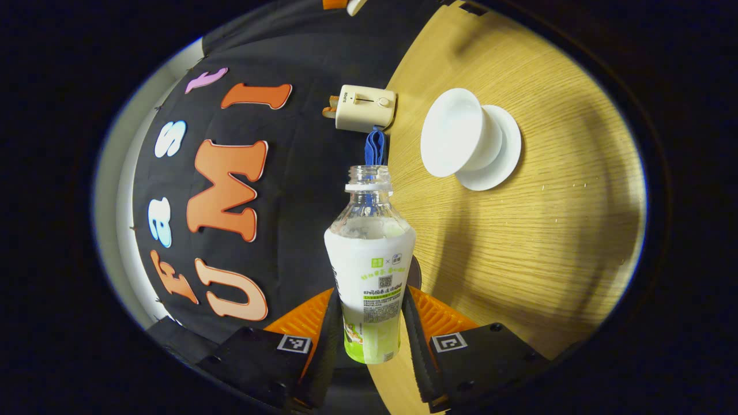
Which has the larger distance to the camera, the spot at x=320, y=347 or the spot at x=500, y=208?
The spot at x=500, y=208

What's the distance between the toaster seen at x=364, y=106 and the teacup seen at x=452, y=138, in centimetres?
35.2 cm

What's the camera depth reading for the spot at x=396, y=127, in centimetres?
40.3 cm

